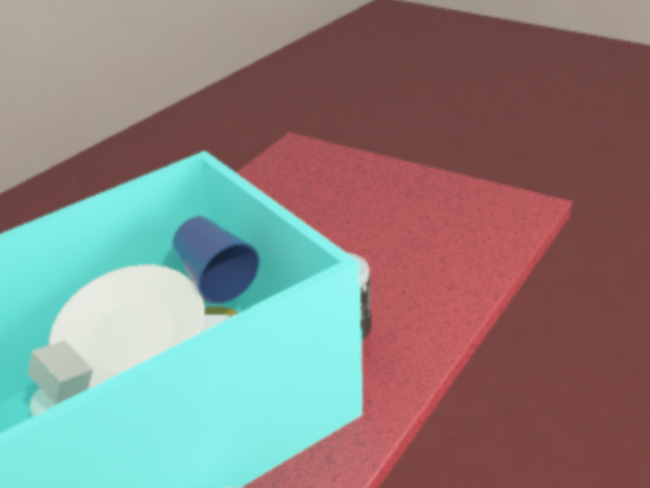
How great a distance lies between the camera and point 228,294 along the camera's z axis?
0.844m

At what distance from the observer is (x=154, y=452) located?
67.9 centimetres

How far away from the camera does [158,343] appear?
2.624 ft

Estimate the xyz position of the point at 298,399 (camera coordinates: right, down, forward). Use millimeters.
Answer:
(-27, 162, 777)

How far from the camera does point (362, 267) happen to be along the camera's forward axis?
0.916 meters

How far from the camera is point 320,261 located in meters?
0.772

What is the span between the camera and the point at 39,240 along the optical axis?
0.827m

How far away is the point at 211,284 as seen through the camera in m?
0.849

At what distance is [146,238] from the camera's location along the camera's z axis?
920 millimetres

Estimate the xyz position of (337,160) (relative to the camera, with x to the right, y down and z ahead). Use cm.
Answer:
(2.1, -14.5, 133.1)

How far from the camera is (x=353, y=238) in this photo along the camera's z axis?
3.747 feet

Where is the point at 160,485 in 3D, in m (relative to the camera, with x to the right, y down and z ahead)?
(-0.158, 0.234, 0.705)
